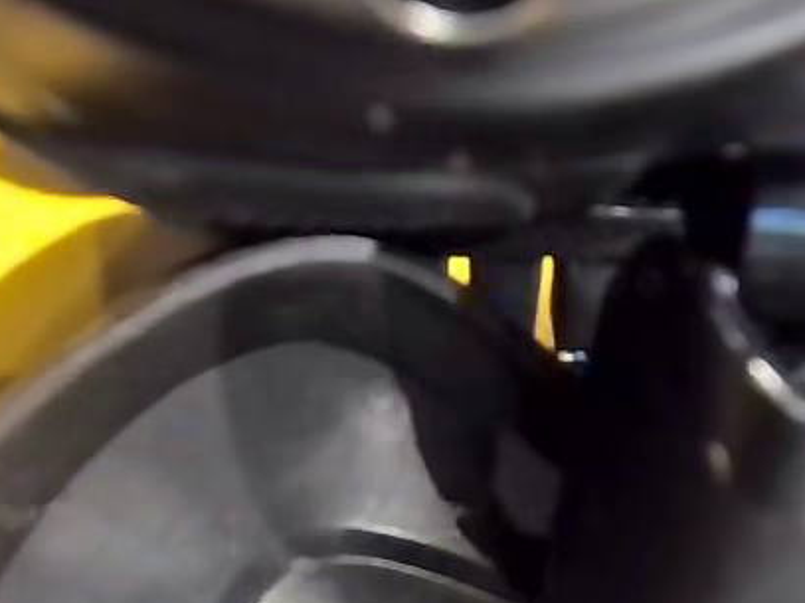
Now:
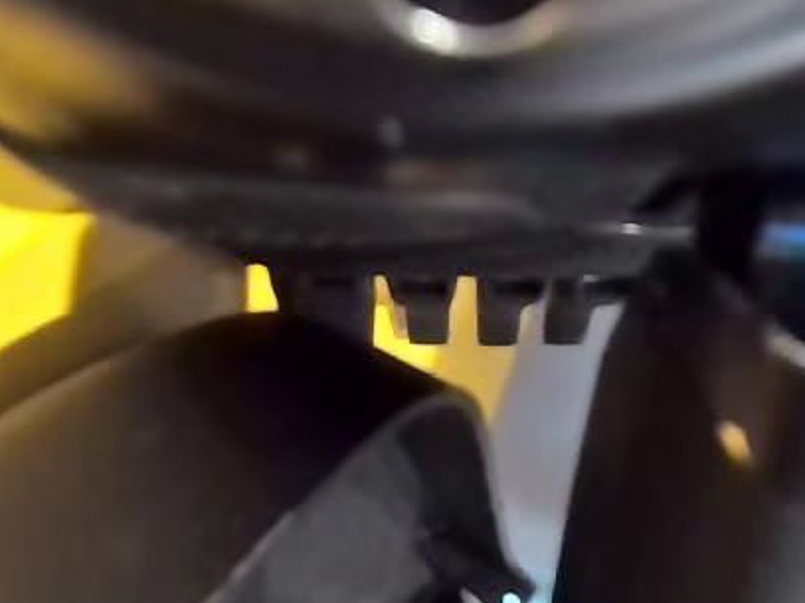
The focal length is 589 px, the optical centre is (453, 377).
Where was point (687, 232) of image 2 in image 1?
on the gripper
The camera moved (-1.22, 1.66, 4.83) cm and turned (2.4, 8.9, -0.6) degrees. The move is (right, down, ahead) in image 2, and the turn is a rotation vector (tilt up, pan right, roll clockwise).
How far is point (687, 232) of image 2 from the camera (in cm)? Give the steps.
Match in image 1: it moves with the camera, so can't triangulate
Depth: about 6.0 cm
